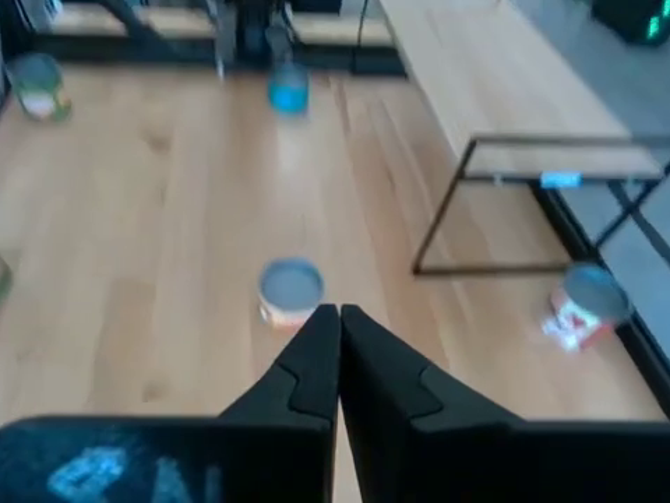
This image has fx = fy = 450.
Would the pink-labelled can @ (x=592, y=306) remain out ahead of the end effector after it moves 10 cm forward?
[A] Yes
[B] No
A
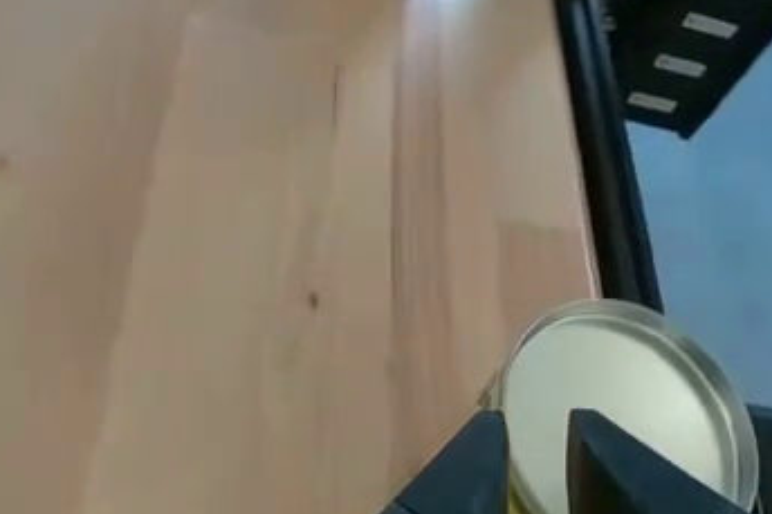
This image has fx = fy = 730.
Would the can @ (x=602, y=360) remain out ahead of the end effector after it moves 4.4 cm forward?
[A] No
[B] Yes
B
